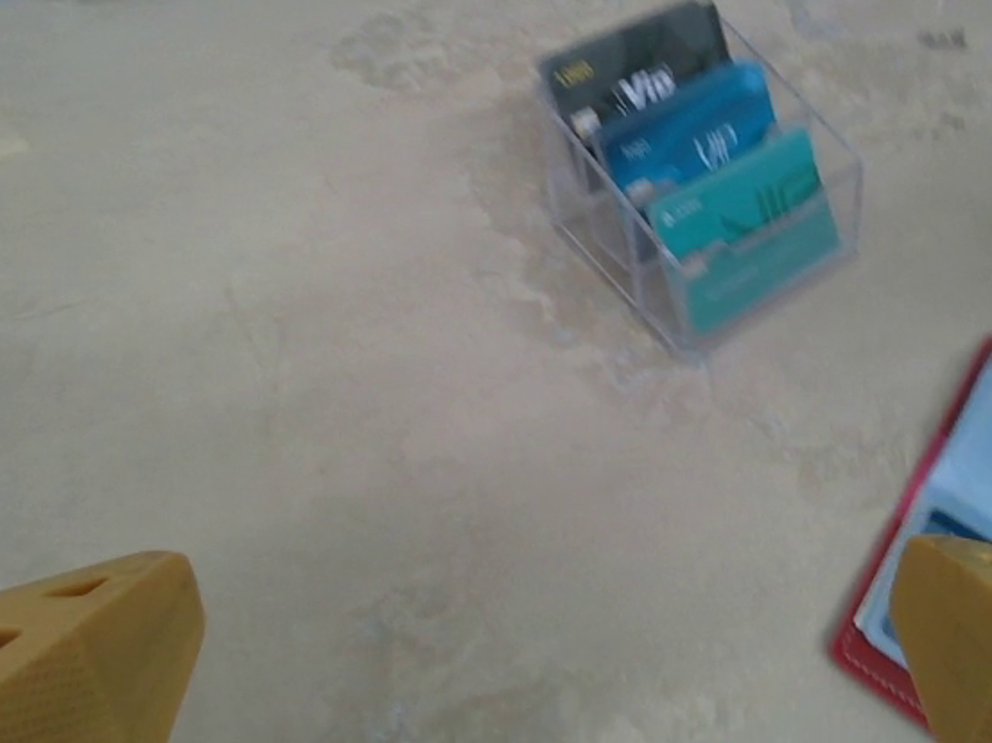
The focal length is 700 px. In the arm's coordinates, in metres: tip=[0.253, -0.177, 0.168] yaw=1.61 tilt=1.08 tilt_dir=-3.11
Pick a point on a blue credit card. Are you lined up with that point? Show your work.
Blue credit card: at (680, 139)
Going straight down, the gripper lands at: (531, 716)
Offset right in the image: about 0.060 m
Offset up in the image: about 0.204 m
Image right, in the arm's axes = (cos(yaw), sin(yaw)) = (cos(1.61), sin(1.61)) = (-0.039, 0.999)
Image up, in the arm's axes = (-sin(yaw), cos(yaw)) = (-0.999, -0.039)
Move = offset right * image right + offset up * image up = 0.060 * (-0.039, 0.999) + 0.204 * (-0.999, -0.039) = (-0.206, 0.052) m
Target = tip + move = (0.253, -0.177) + (-0.206, 0.052) = (0.047, -0.125) m
Length of the move = sqrt((-0.206)^2 + 0.052^2) = 0.212 m
Lined up (within 0.02 m)? 0.212 >= 0.02, so no
